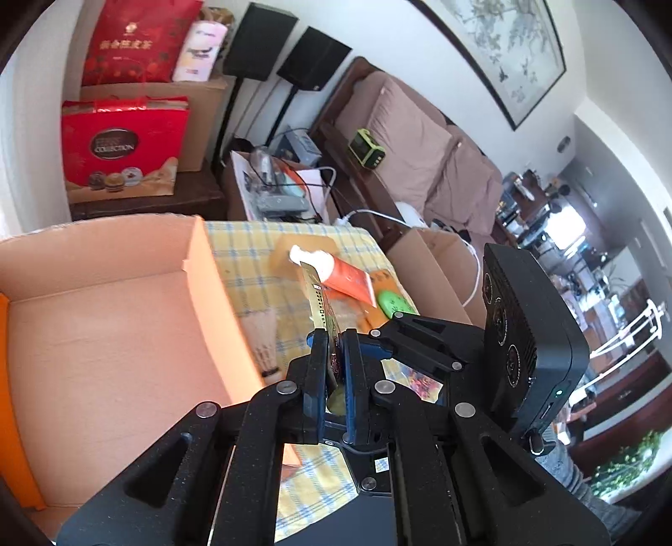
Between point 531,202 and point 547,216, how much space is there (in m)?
1.064

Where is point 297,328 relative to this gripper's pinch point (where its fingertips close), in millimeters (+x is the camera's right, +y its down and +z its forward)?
(-46, 40, 193)

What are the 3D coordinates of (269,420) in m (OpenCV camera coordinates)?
(-0.018, 0.042, 0.063)

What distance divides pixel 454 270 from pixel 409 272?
245 millimetres

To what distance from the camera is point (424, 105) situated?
3.298 ft

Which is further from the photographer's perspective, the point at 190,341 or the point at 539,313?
the point at 190,341

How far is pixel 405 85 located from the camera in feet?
2.943

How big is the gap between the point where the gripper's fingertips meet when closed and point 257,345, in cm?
13.7

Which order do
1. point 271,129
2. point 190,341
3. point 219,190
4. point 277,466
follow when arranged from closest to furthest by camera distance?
point 277,466 → point 190,341 → point 219,190 → point 271,129

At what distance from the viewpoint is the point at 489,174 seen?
1.563m

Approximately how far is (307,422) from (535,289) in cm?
9.7

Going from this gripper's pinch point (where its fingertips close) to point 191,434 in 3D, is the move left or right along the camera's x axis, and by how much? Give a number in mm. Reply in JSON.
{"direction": "left", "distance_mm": 40}

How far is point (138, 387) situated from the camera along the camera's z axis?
0.585 feet

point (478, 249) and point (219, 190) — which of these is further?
point (478, 249)

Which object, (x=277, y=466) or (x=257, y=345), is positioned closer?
(x=277, y=466)

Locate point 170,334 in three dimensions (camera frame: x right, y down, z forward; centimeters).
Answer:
(-17.1, 6.7, 22.7)

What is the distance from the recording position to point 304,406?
7.3cm

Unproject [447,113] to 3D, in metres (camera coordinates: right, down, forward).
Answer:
(0.699, -0.961, 1.264)

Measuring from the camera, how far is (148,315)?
222mm

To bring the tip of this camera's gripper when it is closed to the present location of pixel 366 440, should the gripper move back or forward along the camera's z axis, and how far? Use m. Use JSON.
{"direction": "back", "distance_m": 0.065}

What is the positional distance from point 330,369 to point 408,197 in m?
1.162

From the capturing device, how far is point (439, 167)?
1284 millimetres

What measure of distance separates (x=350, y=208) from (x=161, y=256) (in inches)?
25.45

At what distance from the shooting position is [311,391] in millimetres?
77

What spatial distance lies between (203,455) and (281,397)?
32mm

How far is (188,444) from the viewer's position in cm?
5.4

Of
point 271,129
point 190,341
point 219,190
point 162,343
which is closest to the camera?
point 162,343
